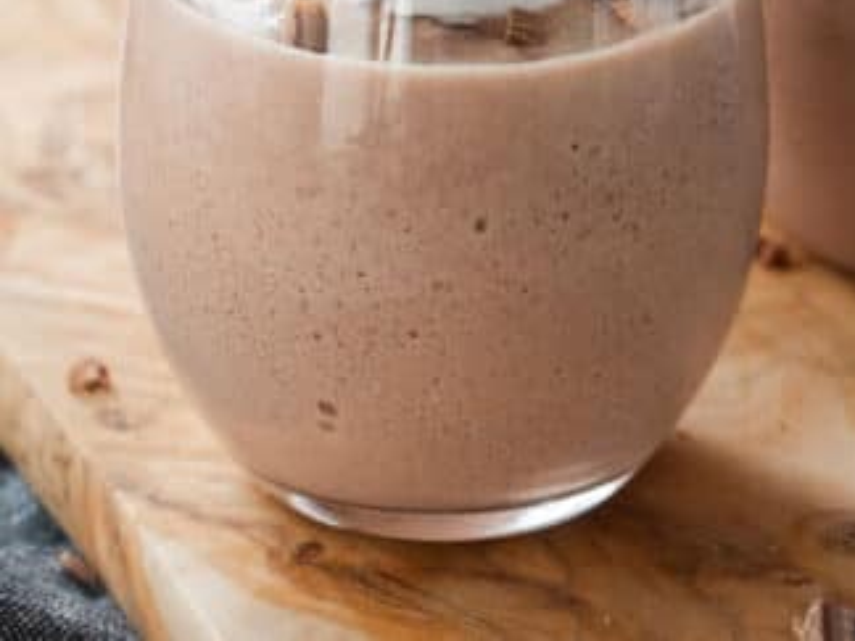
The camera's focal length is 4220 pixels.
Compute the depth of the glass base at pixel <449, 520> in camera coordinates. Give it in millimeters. about 589 millimeters
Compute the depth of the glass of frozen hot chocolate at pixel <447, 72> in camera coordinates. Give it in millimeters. about 550 millimeters
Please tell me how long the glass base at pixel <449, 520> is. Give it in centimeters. about 5.0 centimeters
